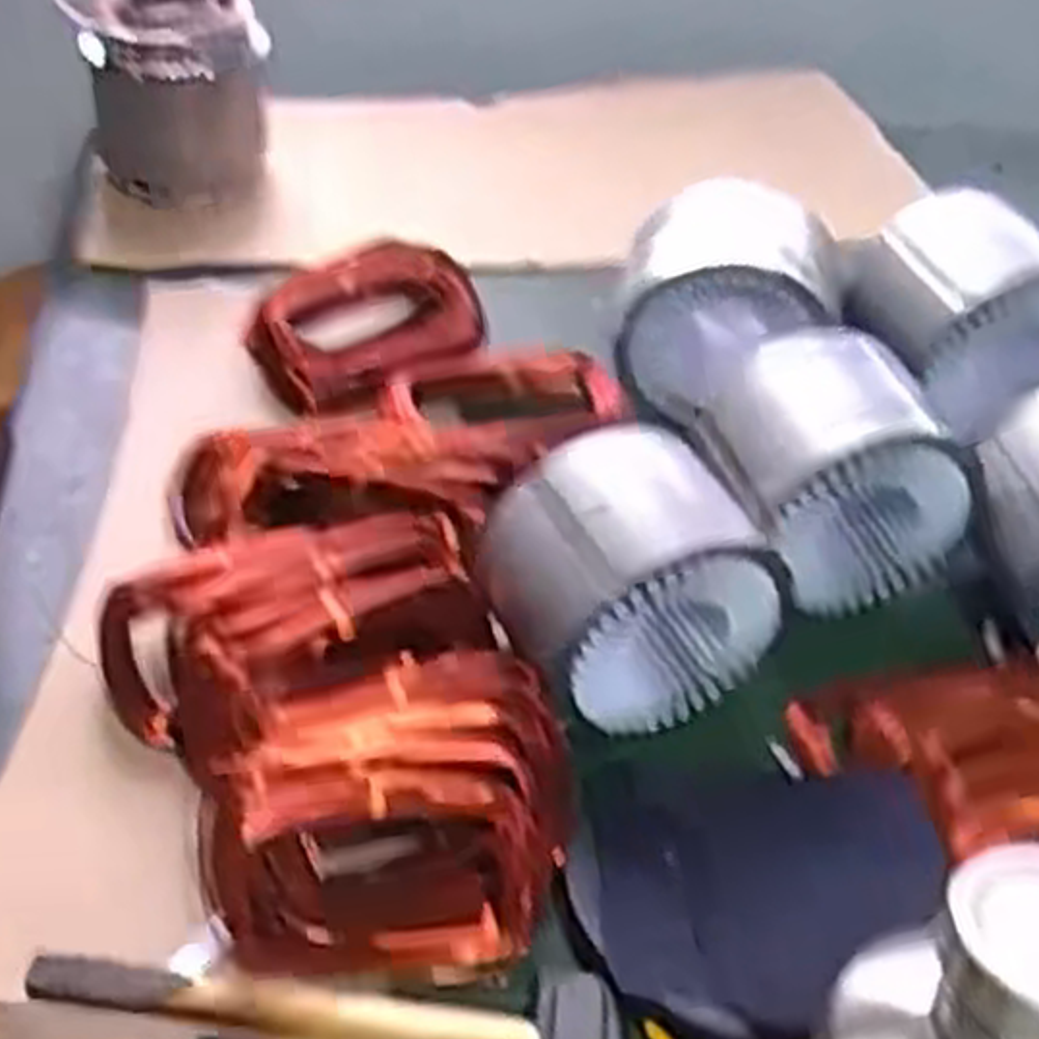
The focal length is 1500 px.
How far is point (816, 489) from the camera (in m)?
0.895
